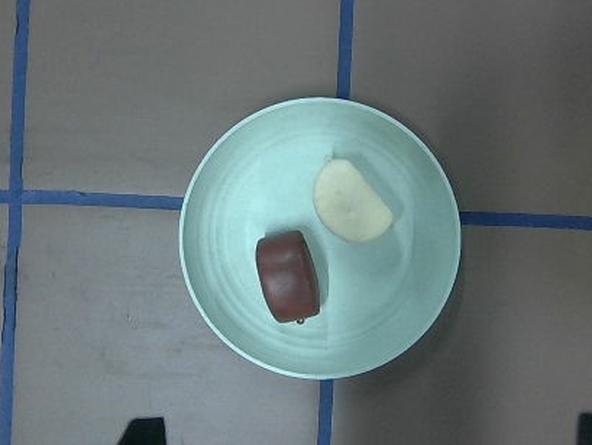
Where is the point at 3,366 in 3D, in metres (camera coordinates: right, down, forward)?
(-0.222, 0.109, 0.523)

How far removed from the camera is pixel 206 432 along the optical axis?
51.8 cm

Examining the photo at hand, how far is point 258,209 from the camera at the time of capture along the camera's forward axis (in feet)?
1.645

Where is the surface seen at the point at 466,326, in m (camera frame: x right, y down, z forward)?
(0.128, 0.078, 0.502)

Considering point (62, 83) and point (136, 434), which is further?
point (62, 83)

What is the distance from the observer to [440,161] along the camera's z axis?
495 millimetres

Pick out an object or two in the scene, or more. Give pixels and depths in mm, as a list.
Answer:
- plate (254, 189): 500 mm

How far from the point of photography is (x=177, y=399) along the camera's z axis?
0.517m

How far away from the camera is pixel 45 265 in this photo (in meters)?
0.516

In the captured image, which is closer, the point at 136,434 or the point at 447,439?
the point at 136,434

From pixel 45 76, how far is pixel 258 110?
0.163 metres

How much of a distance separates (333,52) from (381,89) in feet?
0.147

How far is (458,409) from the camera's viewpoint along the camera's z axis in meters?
0.506

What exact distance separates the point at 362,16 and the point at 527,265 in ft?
0.731

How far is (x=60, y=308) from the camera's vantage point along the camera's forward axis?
1.698 ft

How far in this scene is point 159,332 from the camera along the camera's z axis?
51.5cm

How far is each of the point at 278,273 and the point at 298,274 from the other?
0.014 m
